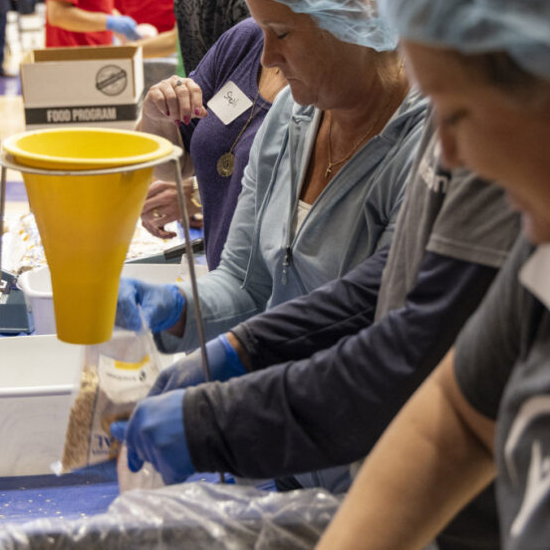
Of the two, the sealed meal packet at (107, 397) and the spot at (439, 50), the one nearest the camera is the spot at (439, 50).
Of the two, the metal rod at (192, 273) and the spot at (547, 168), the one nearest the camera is the spot at (547, 168).
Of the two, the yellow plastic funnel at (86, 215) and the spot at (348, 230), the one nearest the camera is the yellow plastic funnel at (86, 215).
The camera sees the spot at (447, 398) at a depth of 1.75 m.
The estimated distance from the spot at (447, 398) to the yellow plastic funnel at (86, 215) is 0.45 m.
